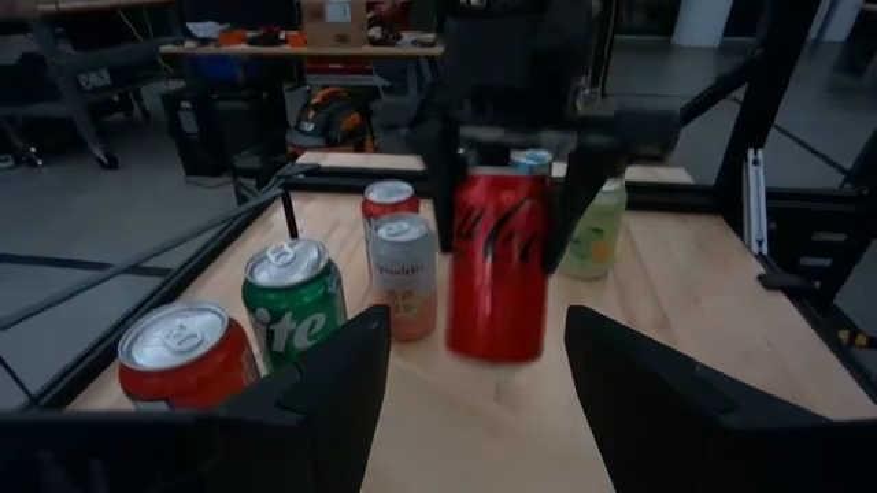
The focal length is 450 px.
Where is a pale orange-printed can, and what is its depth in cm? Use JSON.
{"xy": [403, 248], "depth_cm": 41.2}
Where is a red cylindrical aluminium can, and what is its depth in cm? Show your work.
Location: (503, 196)
Edge pixels: (494, 361), (505, 168)
Size in pixels = √((505 - 494)² + (361 - 168)²) = 193 px
Real size ≈ 11.6 cm
Distance = focal length × real size / size in pixels = 450 × 11.6 / 193 = 27.0 cm
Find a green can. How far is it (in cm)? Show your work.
Location: (293, 289)
Edge pixels: (248, 316), (341, 284)
Size in pixels = √((341 - 248)² + (316 - 284)²) = 98 px
Real size ≈ 6.3 cm
Distance = focal length × real size / size in pixels = 450 × 6.3 / 98 = 28.9 cm
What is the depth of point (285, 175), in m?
0.81
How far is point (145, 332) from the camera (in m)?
0.25
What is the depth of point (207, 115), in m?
2.95
